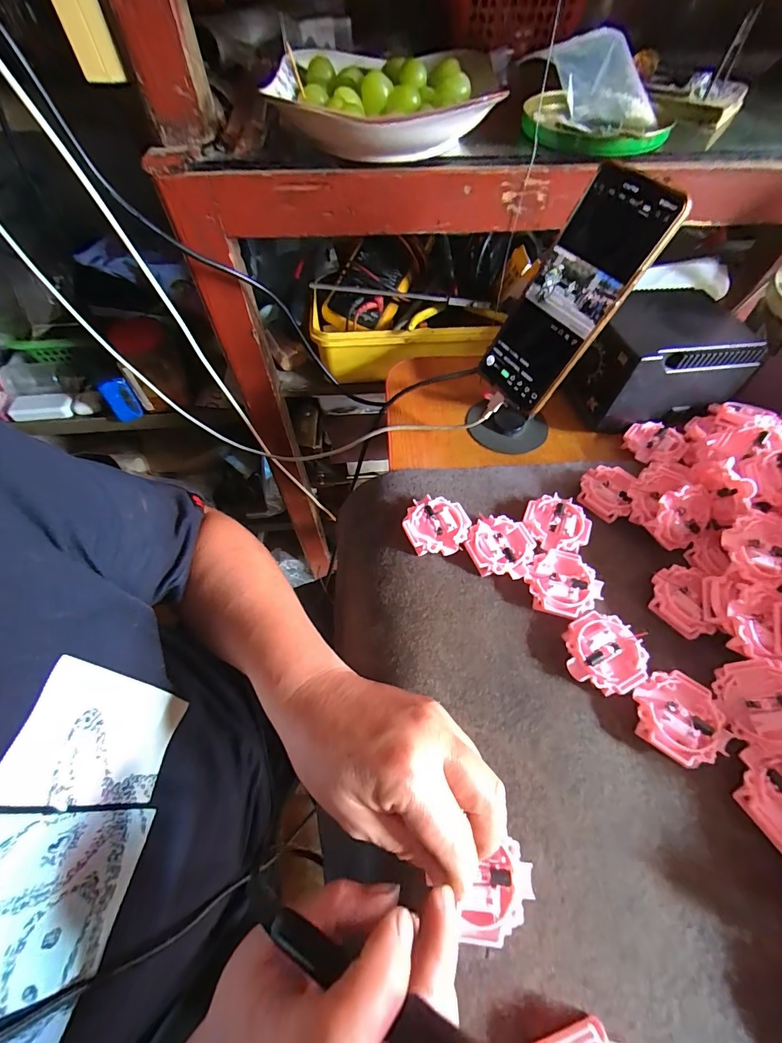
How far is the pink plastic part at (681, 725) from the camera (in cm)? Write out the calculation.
Edges: (633, 690), (725, 753)
True size parallel to the image plane ≈ 7.2 cm
Apparent size = √((725 − 633)² + (753 − 690)²) = 112 px
Focal length ≈ 410 px
Depth = focal length × true size / apparent size = 410 × 7.2 / 112 = 26.4 cm
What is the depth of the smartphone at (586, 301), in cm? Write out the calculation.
Edges: (653, 178), (511, 409)
True size parallel to the image plane ≈ 21.5 cm
Apparent size = √((653 − 511)² + (409 − 178)²) = 271 px
Depth = focal length × true size / apparent size = 410 × 21.5 / 271 = 32.5 cm
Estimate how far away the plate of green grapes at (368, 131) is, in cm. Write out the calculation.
Edges: (260, 92), (508, 92)
True size parallel to the image plane ≈ 21.4 cm
Apparent size = 508 − 260 = 248 px
Depth = focal length × true size / apparent size = 410 × 21.4 / 248 = 35.4 cm
